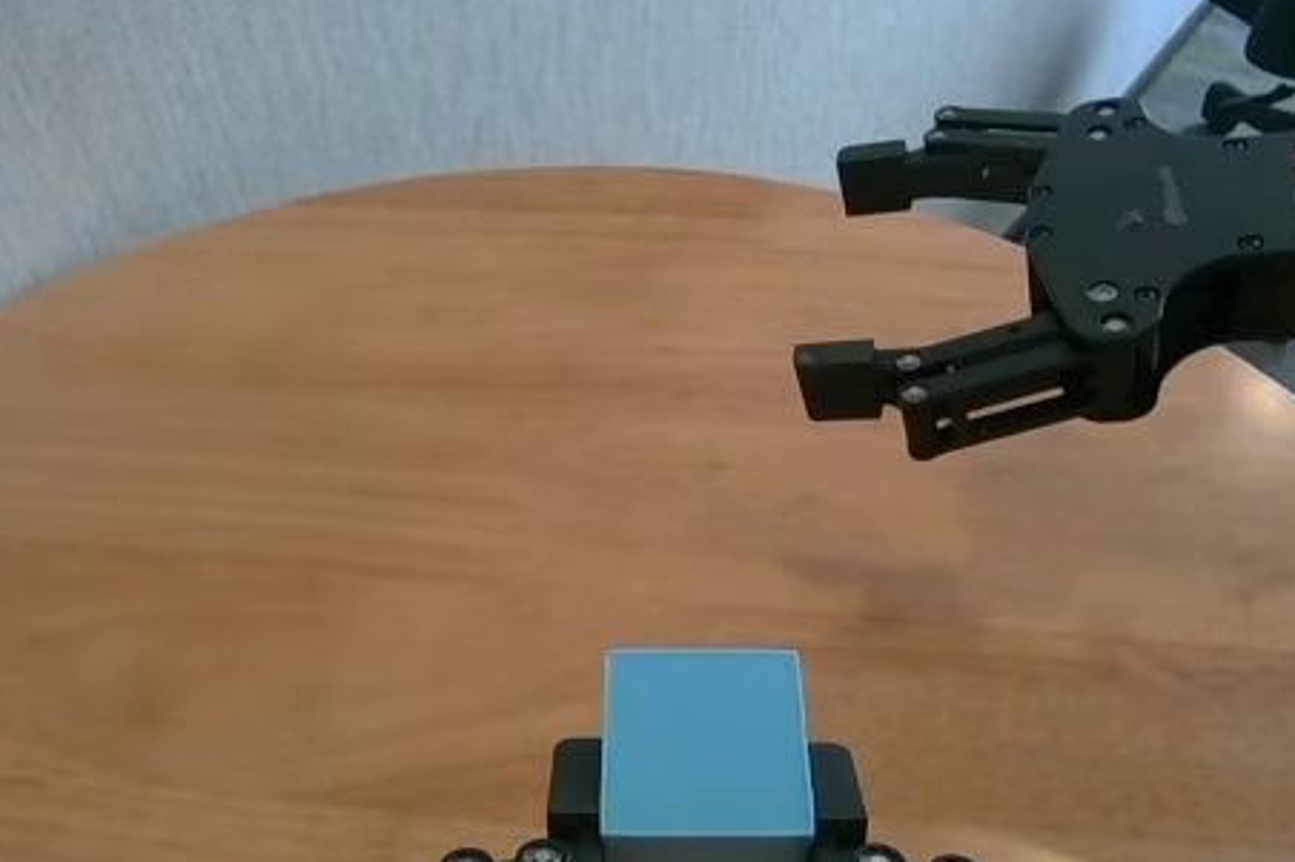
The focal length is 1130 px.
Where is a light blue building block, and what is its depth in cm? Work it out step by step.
Location: (706, 763)
Opposite edges: (603, 777), (809, 777)
Size in the image = 809 - 603 = 206 px
Actual size: about 2.9 cm
Depth = focal length * actual size / size in the image = 1130 * 2.9 / 206 = 15.9 cm
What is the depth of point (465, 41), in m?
0.595
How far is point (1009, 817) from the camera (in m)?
0.280
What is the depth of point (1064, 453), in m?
0.364
